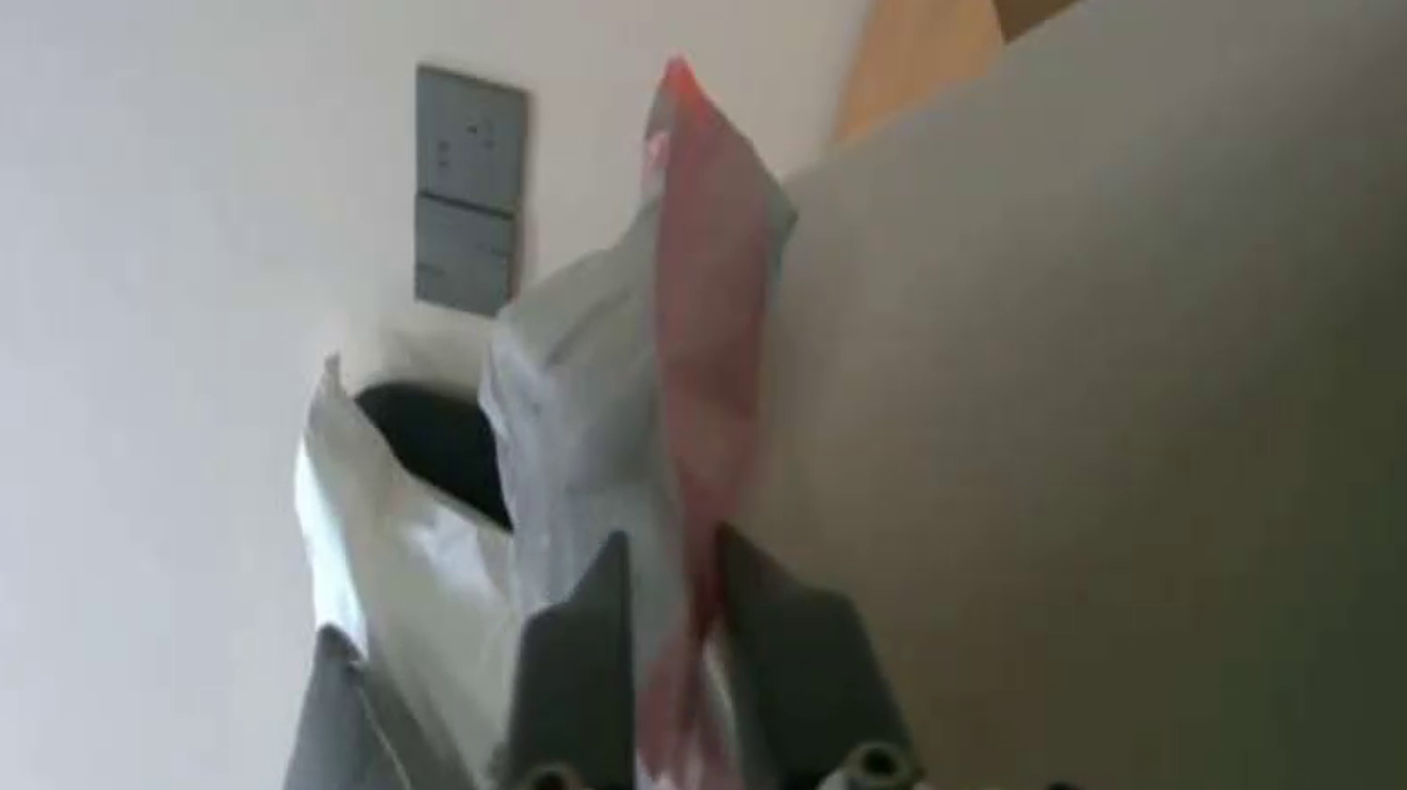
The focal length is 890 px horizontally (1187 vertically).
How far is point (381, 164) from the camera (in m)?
0.760
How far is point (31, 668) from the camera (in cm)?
125.4
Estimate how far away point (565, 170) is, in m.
0.747
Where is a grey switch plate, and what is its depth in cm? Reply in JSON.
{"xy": [472, 121], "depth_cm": 72.9}
